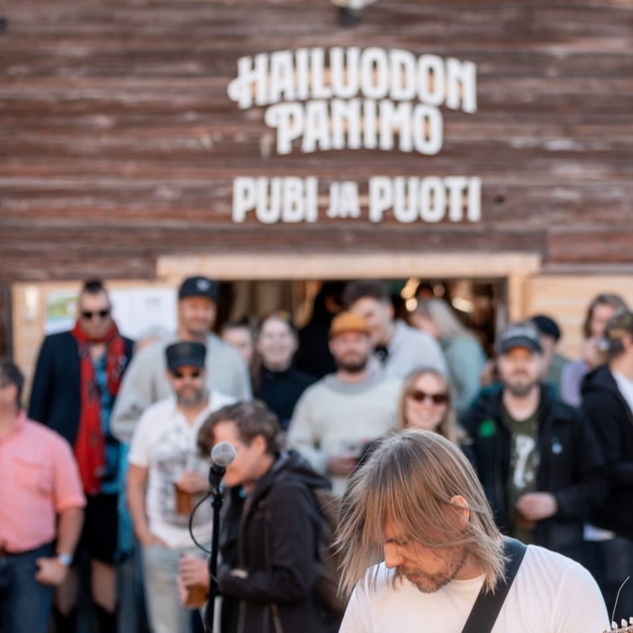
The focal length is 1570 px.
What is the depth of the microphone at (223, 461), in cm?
493.0
